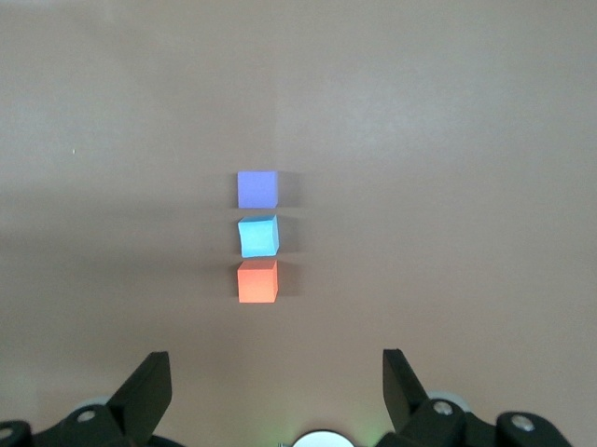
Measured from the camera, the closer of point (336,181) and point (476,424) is point (476,424).
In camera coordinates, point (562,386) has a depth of 703 millimetres.
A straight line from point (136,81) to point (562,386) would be 983 millimetres long.
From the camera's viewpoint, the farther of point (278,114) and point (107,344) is point (107,344).
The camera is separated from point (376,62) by 597 millimetres.
